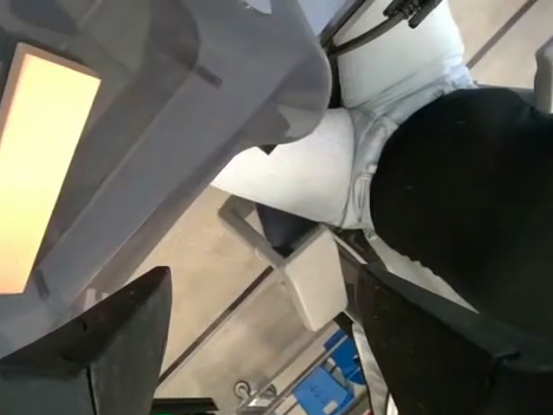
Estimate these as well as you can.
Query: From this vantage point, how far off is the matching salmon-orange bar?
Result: In camera coordinates, the matching salmon-orange bar has a depth of 15.6 centimetres.
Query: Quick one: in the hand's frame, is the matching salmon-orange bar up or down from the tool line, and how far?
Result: Looking through the wrist camera, the vertical separation between the gripper's forward line and the matching salmon-orange bar is 2.2 centimetres up.
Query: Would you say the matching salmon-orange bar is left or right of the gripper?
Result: Horizontally, the matching salmon-orange bar is offset from the gripper to the left.
